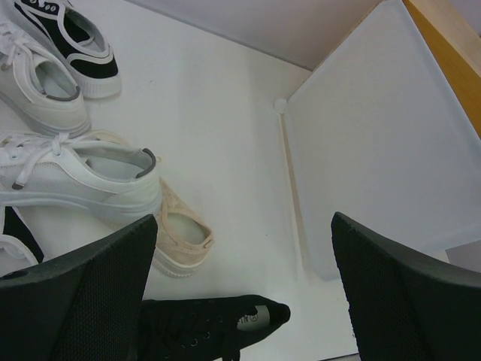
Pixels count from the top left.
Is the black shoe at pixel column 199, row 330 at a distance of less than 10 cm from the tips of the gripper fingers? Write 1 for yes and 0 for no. 0
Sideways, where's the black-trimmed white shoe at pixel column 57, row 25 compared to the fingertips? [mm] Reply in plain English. The lateral offset of the black-trimmed white shoe at pixel column 57, row 25 from the gripper fingertips is 267 mm left.
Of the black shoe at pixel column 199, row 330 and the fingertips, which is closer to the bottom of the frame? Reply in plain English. The black shoe at pixel column 199, row 330 is closer to the bottom edge than the fingertips.
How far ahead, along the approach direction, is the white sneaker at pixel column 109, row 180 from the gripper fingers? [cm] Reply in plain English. Ignoring sideways offset, the white sneaker at pixel column 109, row 180 is ahead of the fingertips along the tool axis by 11.4 cm.
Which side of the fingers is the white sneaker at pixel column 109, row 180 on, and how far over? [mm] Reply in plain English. The lateral move that lines the hand up with the white sneaker at pixel column 109, row 180 is 138 mm left.
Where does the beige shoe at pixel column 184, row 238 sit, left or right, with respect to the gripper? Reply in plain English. The beige shoe at pixel column 184, row 238 lies to the gripper's left.
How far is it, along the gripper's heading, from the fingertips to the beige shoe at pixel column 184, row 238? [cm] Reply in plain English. Looking down the gripper's axis, the fingertips are behind the beige shoe at pixel column 184, row 238 by 11.3 cm.
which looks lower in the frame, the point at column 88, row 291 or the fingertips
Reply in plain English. In the frame, the point at column 88, row 291 appears lower than the fingertips.
